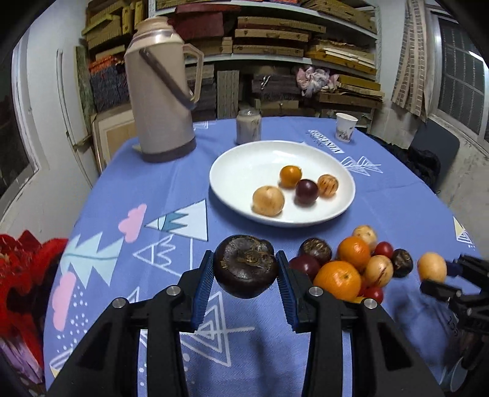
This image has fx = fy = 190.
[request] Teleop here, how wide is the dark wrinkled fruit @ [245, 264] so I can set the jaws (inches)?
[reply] 1.5 in.
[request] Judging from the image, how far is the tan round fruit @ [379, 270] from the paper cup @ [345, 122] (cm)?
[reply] 47.7 cm.
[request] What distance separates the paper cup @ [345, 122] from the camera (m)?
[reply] 0.474 m.
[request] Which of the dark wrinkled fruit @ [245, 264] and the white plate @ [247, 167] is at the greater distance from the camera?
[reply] The white plate.
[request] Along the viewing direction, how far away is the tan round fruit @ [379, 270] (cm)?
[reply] 17.2 cm.
